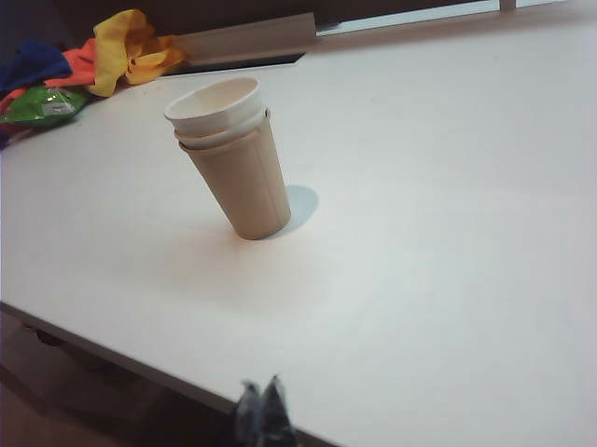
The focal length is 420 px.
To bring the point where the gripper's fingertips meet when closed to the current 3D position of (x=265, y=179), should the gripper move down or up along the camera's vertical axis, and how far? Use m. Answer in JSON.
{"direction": "up", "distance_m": 0.071}

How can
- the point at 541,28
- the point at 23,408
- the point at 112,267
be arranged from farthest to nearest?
the point at 23,408 > the point at 541,28 > the point at 112,267

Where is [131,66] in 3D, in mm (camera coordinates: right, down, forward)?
(-374, -339, 927)

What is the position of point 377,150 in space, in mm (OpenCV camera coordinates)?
(74, -73, 430)

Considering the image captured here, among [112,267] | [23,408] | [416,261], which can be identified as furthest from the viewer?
[23,408]

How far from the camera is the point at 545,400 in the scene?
0.20 m

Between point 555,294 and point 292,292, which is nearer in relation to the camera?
point 555,294

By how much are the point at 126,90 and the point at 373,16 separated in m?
0.54

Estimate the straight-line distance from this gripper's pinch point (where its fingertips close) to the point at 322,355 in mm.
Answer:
165

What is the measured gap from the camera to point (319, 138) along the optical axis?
19.13 inches

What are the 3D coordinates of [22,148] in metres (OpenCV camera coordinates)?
(-0.517, -0.136, 0.783)

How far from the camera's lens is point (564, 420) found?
0.19 m

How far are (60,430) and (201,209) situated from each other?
103.9 centimetres

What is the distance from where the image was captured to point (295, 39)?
817 millimetres

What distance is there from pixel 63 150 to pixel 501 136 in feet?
2.16

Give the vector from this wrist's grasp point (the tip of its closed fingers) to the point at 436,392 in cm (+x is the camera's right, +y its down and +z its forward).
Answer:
(7.6, 5.0, 12.2)

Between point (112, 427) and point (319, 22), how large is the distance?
3.537 feet

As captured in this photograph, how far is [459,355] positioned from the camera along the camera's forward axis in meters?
0.23

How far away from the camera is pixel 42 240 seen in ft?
1.53

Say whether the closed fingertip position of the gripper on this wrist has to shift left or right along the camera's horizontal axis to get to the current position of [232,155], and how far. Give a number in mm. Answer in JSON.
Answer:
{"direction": "left", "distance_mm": 43}

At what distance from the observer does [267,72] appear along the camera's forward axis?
0.75m

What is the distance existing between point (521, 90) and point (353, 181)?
214 millimetres

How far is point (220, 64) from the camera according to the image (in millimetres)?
884

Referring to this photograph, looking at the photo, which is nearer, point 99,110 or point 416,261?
point 416,261

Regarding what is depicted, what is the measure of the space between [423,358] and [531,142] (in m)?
0.24

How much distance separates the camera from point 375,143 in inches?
17.35

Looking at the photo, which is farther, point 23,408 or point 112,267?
point 23,408
